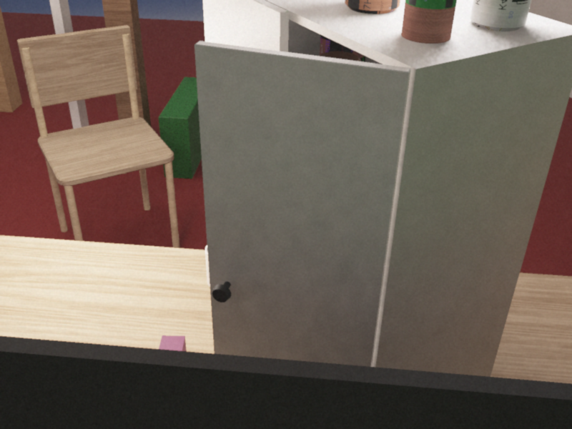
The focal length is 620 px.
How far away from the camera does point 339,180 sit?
2.466 feet

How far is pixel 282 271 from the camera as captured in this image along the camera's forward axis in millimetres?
857

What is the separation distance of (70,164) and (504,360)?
5.575ft

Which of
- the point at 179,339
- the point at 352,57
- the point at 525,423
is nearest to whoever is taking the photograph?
the point at 525,423

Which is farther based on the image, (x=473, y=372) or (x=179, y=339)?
(x=179, y=339)

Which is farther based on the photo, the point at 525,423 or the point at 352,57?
the point at 352,57

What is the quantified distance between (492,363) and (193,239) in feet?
5.868

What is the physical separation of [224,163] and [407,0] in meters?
0.296

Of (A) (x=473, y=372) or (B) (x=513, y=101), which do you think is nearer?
(B) (x=513, y=101)

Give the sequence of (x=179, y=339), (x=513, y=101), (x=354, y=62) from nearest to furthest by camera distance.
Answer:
(x=354, y=62)
(x=513, y=101)
(x=179, y=339)

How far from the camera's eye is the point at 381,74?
66.7 centimetres

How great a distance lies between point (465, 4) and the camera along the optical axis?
0.890m

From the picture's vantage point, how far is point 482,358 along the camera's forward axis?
3.546 ft

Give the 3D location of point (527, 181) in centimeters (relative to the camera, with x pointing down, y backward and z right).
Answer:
(-4.6, -88.4, 34.2)

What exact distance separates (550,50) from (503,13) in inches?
2.87

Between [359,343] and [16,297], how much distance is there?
0.878 meters

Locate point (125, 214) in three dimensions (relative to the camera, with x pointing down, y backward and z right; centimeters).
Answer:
(-0.2, -287.4, -74.0)

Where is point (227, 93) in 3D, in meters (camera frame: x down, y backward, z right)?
(-0.144, -0.740, -0.070)

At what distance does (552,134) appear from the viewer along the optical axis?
0.859 meters

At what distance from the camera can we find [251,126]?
75.3 cm

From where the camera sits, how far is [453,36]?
76.1cm

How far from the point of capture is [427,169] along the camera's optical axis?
2.471 ft

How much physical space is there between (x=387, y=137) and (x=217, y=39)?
451 mm
